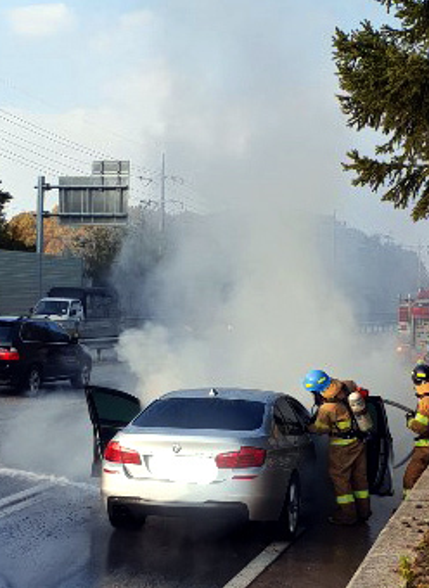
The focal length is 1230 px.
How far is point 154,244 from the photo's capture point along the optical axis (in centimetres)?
7747

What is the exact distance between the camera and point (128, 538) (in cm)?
1050

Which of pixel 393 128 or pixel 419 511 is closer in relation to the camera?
pixel 419 511

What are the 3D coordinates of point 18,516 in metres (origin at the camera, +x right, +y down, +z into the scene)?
(-1.79, 2.02, 11.33)

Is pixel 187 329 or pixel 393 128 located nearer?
pixel 393 128

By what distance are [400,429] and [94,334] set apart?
22.5 metres

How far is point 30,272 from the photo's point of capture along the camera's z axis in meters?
52.8

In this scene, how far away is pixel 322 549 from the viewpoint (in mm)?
10298

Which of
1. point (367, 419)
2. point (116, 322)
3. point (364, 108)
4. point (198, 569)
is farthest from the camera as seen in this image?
point (116, 322)

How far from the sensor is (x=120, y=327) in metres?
45.4

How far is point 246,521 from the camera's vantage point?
990 centimetres

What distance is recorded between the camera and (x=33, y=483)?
13246 mm

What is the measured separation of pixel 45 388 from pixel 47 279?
91.6 feet

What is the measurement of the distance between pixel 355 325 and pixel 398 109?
14.0 metres

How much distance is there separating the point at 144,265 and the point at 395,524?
2670 inches

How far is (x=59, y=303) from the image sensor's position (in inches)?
1662

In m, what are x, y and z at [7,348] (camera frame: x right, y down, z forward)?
(-4.15, 1.09, 24.75)

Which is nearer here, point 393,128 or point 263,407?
point 263,407

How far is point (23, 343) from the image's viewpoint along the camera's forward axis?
25038mm

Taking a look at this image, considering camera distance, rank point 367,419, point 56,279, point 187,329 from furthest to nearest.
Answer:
point 56,279 → point 187,329 → point 367,419

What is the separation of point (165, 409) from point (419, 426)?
2.78 m

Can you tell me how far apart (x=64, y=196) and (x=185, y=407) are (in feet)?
166

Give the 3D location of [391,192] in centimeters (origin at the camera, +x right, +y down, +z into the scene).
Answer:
(238, -136, 1659)
